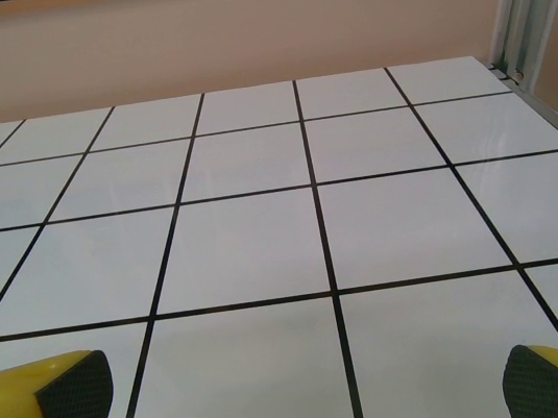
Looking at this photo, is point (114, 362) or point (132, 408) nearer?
point (132, 408)

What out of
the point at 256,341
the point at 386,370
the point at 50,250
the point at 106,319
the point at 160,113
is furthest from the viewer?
the point at 160,113

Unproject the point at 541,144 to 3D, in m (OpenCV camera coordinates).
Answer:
(0.198, -0.049, 0.300)

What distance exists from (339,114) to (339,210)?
13.8 cm

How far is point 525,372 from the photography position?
3.21 inches

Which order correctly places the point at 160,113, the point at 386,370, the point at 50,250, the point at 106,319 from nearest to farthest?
the point at 386,370 < the point at 106,319 < the point at 50,250 < the point at 160,113

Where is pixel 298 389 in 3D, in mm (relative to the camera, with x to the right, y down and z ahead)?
(9, 81, 181)

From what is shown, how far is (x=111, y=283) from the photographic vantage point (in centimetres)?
25.0

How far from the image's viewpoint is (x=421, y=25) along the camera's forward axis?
439 millimetres

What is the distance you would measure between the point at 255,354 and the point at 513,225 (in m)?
0.169

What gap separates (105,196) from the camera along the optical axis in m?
0.324

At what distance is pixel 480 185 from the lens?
273mm

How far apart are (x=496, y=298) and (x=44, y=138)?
426mm

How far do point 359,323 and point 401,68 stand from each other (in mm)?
329

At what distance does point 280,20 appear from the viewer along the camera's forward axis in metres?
0.431

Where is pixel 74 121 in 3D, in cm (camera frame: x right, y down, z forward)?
(-21.4, -9.2, 44.3)

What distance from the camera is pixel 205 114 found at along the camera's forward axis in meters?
0.415

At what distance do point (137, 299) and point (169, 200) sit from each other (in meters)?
0.092

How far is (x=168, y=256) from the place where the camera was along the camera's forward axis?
0.857 feet

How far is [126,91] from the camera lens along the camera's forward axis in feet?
1.541

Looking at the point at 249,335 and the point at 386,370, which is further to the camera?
the point at 249,335

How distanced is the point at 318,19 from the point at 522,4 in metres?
0.206

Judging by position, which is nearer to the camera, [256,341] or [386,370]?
[386,370]
